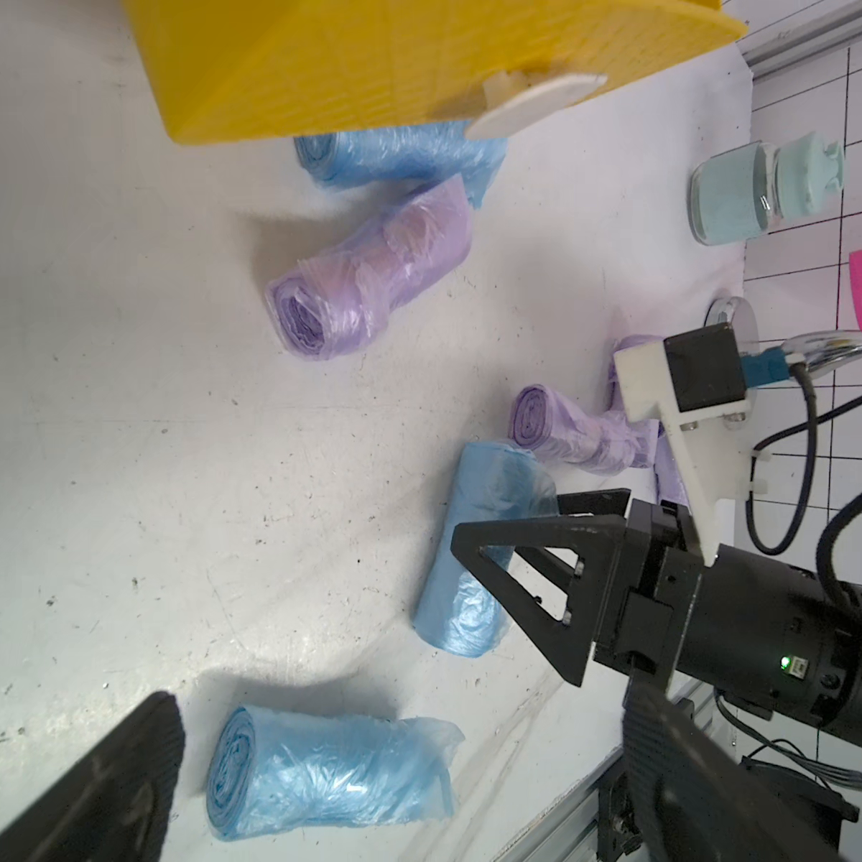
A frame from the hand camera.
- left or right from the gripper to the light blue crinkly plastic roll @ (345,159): Left
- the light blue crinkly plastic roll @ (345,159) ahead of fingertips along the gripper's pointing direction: 155 millimeters
